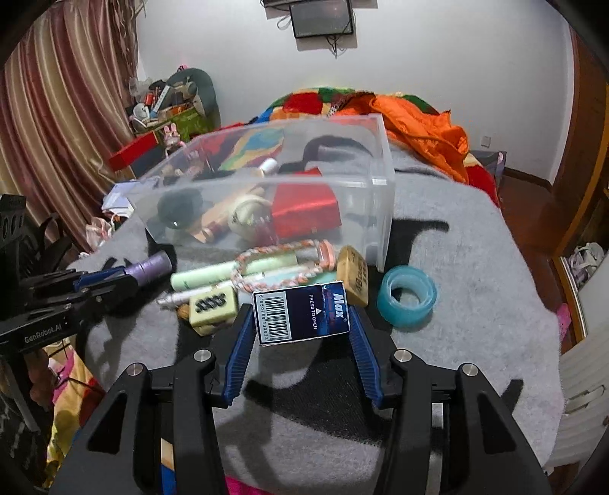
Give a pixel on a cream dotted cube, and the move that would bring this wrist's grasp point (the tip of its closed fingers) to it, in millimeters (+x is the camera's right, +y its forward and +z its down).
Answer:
[213, 304], offset (-59, 19, -2)

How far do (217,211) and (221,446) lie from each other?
0.539ft

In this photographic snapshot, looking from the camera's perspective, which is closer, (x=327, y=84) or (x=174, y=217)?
(x=174, y=217)

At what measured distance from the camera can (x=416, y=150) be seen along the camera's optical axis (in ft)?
1.296

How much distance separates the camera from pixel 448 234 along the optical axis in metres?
0.178

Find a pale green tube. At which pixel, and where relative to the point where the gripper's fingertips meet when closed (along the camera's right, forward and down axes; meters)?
(228, 272), offset (-0.056, 0.044, -0.021)

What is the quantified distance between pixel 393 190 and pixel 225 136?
256 mm

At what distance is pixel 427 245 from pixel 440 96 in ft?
5.691

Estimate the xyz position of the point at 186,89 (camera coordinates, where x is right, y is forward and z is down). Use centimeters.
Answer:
(-89.9, 136.8, -129.6)

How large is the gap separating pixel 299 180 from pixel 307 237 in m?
0.050

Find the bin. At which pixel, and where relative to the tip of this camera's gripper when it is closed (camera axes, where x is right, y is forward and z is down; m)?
[380,213], offset (0.048, 0.007, -0.061)

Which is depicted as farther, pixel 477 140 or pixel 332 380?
pixel 477 140

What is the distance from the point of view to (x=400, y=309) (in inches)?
5.15

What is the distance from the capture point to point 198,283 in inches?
6.85

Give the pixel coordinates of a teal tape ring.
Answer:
(405, 296)

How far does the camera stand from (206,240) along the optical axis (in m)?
0.211

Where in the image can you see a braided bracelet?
[281,266]

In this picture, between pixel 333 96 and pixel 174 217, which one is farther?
pixel 333 96

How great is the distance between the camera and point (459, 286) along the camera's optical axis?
0.146m

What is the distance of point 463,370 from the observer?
61mm

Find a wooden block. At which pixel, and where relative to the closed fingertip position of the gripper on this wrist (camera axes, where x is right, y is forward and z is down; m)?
(356,280), offset (0.035, 0.019, -0.019)

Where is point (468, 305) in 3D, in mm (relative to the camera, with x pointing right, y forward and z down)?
(121, 134, 38)

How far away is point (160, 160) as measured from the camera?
44.32 inches
